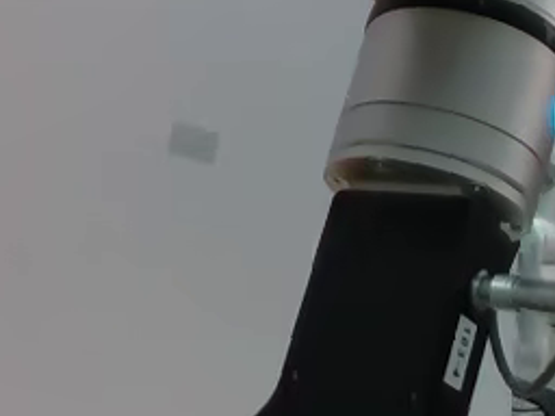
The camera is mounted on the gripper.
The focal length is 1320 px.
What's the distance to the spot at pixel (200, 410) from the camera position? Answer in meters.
Its depth is about 0.835 m.
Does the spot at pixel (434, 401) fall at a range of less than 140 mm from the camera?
No.
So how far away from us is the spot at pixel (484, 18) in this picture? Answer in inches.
Approximately 14.4 in.
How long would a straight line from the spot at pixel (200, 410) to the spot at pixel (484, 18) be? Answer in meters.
Looks like 0.514 m.
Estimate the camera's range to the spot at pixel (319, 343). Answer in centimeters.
Its depth is about 35.4 cm.
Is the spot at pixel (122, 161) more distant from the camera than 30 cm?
Yes.
